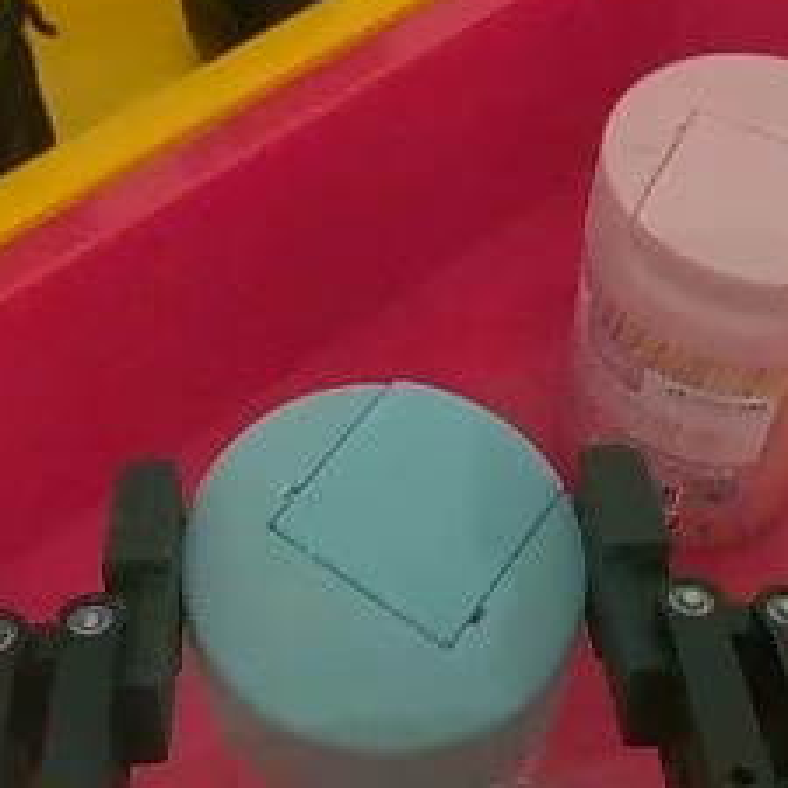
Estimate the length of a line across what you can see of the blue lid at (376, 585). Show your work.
Actual span ≈ 4.4 cm
Edge pixels: (188, 604), (582, 565)
Apparent span = √((582 - 188)² + (604 - 565)²) = 396 px
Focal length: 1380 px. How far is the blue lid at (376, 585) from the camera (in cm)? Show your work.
Distance = focal length × actual span / apparent span = 1380 × 4.4 / 396 = 15.3 cm
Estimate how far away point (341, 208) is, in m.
0.255
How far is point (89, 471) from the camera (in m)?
0.248
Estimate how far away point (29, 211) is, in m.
0.217
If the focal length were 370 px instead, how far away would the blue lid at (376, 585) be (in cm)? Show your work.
Distance = focal length × actual span / apparent span = 370 × 4.4 / 396 = 4.1 cm
